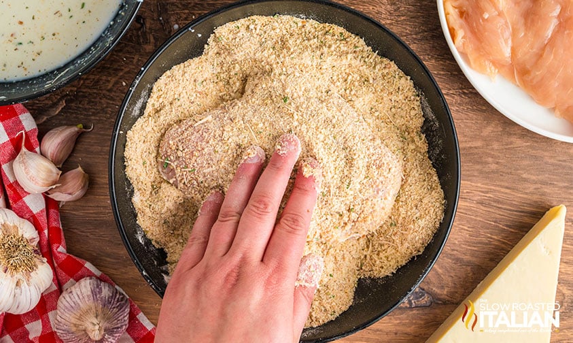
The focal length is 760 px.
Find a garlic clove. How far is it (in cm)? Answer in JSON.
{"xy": [35, 171], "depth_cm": 46.2}
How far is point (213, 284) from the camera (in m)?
0.397
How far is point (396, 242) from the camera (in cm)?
45.0
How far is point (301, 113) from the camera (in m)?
0.427
